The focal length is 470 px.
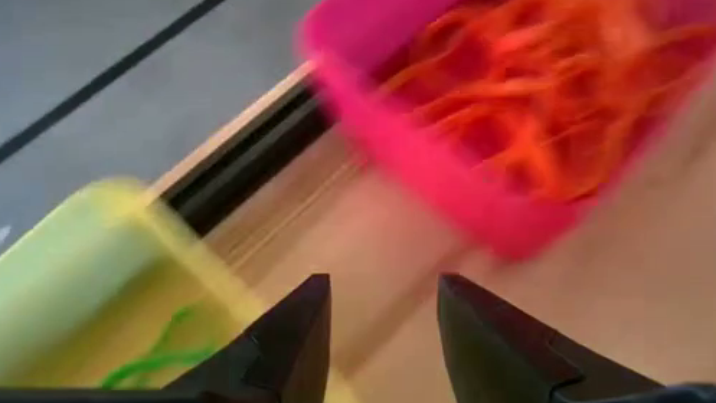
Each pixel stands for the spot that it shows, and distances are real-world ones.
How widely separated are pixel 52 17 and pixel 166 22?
49.0 centimetres

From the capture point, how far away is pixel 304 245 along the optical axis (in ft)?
0.685

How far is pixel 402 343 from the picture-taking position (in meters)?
0.183

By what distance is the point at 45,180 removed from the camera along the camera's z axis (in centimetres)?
135.5

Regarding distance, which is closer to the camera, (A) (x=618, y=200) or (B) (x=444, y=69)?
(A) (x=618, y=200)

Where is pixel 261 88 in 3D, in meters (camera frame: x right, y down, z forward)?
(-0.293, -0.342, 1.419)

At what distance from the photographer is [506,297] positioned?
18.7 cm

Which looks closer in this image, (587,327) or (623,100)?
(587,327)

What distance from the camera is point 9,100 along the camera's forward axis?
1.543 m

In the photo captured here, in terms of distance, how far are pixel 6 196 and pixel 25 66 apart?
0.547m

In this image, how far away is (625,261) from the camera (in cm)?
18.9

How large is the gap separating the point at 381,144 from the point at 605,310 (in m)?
0.109

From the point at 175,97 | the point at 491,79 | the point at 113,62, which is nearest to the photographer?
the point at 491,79

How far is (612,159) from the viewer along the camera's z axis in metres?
0.190

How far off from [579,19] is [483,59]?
1.79 inches

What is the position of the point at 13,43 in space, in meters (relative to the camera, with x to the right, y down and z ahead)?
(-1.266, -0.580, 1.685)

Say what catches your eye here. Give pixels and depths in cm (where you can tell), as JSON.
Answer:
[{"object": "yellow basket", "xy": [56, 291], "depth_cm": 16.6}, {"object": "green band", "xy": [150, 356]}]

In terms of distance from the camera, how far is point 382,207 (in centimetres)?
21.4
